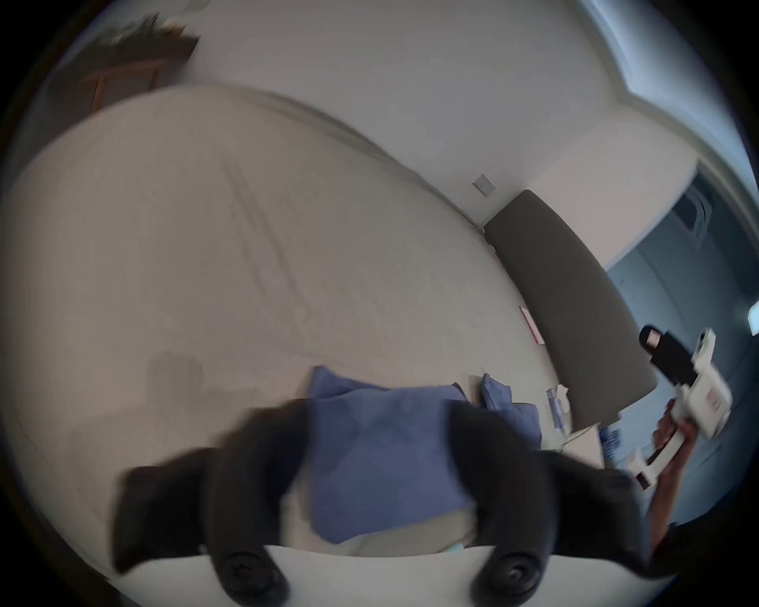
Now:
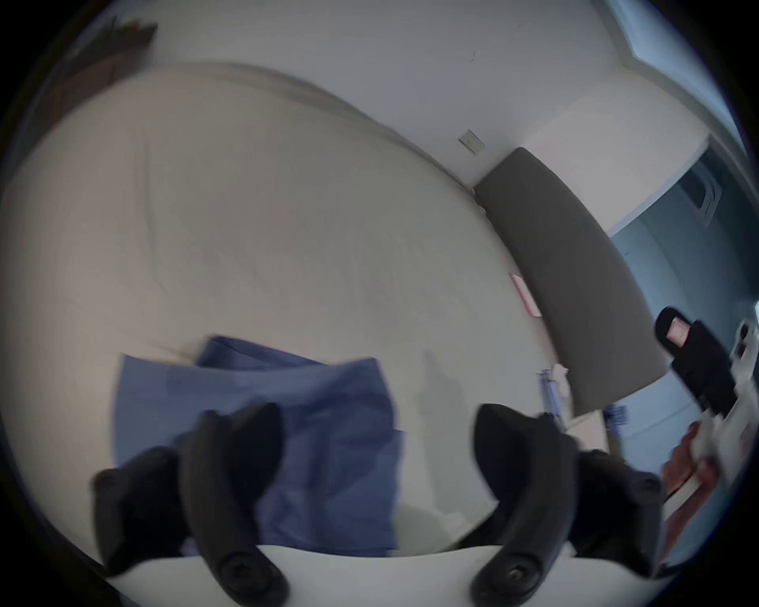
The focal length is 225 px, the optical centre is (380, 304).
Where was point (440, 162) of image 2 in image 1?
[454, 203]
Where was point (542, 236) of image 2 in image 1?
[545, 273]
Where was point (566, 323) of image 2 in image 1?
[567, 349]
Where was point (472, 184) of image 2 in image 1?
[483, 224]
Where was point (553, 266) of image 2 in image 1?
[555, 300]
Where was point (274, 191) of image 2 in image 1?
[365, 234]
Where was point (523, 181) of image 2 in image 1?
[528, 222]
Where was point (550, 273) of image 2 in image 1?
[552, 305]
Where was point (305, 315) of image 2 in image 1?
[412, 338]
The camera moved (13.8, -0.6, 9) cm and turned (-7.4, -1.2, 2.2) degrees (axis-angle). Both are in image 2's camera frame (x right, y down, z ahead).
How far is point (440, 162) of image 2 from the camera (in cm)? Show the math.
In image 1: (454, 203)
Lens distortion: too large to triangulate
Estimated depth ≈ 121.4 cm
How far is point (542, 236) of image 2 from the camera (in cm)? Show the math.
In image 1: (545, 273)
Lens distortion: too large to triangulate
Estimated depth ≈ 91.6 cm
